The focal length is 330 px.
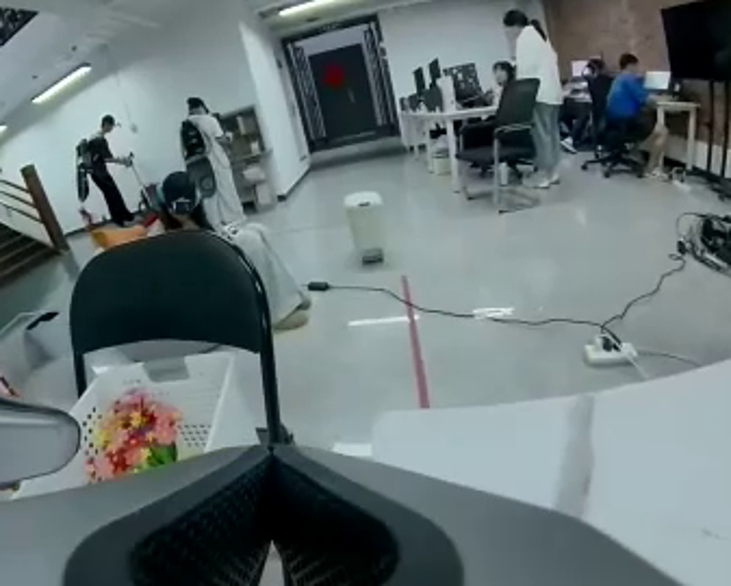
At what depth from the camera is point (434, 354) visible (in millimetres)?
1307

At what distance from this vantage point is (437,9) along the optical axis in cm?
450.4

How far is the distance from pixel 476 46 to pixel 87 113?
20.584 feet

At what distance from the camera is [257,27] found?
143.03 inches

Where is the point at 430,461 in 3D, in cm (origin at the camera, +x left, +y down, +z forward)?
(-10.5, 24.8, 47.4)

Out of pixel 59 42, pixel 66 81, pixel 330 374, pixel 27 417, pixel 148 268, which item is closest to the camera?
pixel 27 417

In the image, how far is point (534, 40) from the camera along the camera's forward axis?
7.794ft

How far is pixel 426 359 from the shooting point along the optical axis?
4.243 feet

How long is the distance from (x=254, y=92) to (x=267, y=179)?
3.595ft

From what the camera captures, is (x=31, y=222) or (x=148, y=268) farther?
(x=31, y=222)

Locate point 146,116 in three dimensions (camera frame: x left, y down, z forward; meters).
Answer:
(2.797, -2.418, 3.365)

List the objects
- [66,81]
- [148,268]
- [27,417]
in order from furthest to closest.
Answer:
[66,81]
[148,268]
[27,417]

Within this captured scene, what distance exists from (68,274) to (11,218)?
6.678 feet

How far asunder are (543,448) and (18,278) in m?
4.834

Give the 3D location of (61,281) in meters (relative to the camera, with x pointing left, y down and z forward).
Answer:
(2.945, -0.101, 2.333)

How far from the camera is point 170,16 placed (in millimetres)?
2807

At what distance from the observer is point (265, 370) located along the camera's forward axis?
45.3 cm

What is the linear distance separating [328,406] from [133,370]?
2.595ft

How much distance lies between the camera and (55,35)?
1.962m

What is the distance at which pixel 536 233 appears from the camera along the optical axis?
7.017 feet

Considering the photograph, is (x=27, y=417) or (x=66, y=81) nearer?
(x=27, y=417)

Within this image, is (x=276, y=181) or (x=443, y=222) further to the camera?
(x=276, y=181)

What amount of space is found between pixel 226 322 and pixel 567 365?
119.4 cm
